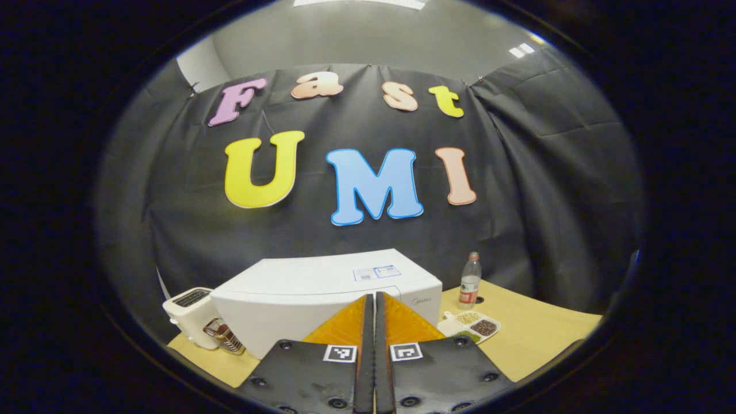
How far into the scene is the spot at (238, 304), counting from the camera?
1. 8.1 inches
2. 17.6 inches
1.
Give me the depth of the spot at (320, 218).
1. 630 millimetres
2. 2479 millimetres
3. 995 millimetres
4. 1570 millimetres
1.
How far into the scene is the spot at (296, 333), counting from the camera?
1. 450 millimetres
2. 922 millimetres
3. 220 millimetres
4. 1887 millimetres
3.
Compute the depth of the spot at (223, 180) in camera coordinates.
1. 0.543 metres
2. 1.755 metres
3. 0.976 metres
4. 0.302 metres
1.
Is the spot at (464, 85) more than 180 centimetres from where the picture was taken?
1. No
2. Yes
1.
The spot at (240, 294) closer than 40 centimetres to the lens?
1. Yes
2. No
1.
